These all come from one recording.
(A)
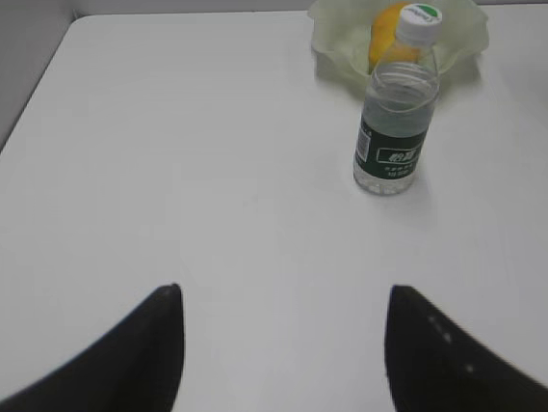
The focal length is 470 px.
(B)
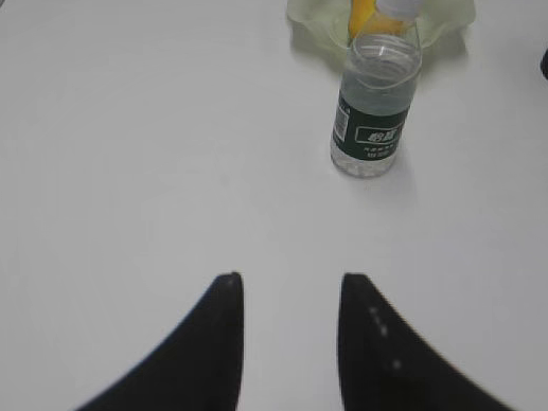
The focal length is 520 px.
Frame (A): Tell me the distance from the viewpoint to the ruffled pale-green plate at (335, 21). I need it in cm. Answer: about 59.5 centimetres
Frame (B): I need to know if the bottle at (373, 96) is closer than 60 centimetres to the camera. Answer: yes
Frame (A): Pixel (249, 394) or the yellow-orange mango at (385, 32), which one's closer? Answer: pixel (249, 394)
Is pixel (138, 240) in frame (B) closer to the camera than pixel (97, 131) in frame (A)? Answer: yes
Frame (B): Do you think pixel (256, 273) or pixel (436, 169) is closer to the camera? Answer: pixel (256, 273)
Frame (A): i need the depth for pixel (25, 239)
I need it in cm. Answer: about 42.6 centimetres
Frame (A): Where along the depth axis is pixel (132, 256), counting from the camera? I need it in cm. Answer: about 41.1 centimetres
